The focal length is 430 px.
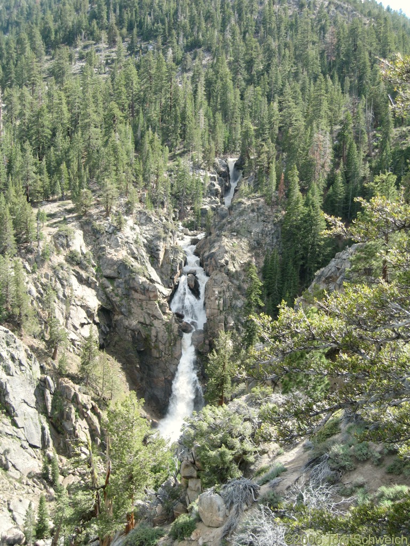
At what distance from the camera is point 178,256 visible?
222ft

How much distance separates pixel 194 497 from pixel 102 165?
57156 millimetres

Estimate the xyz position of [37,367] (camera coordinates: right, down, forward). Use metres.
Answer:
(-18.56, 10.51, 47.22)

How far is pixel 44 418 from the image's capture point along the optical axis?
45344 millimetres

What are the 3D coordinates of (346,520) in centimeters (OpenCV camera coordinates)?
(284, 498, 855)

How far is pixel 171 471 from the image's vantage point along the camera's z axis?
27.6 metres

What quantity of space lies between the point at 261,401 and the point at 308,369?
15145 mm

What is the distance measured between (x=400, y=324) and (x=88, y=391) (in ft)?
149

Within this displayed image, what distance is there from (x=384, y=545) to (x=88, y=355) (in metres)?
44.2

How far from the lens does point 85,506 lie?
87.6 feet

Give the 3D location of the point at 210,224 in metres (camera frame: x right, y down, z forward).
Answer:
(0.94, -8.13, 71.62)

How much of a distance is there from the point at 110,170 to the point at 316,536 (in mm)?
64632

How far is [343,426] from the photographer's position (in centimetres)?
1888

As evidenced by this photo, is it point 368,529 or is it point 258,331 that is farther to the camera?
point 258,331

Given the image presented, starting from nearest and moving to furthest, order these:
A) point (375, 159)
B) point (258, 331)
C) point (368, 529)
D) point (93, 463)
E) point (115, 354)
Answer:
point (368, 529), point (258, 331), point (93, 463), point (115, 354), point (375, 159)

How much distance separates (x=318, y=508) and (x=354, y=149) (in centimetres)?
6739

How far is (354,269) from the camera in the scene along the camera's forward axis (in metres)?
24.9

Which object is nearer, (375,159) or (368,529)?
(368,529)

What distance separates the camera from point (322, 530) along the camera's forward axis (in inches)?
355

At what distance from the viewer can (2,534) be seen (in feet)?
118

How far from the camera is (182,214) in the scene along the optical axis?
79500 millimetres

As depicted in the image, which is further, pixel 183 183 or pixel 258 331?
pixel 183 183

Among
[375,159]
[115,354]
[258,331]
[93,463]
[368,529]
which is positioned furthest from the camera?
[375,159]
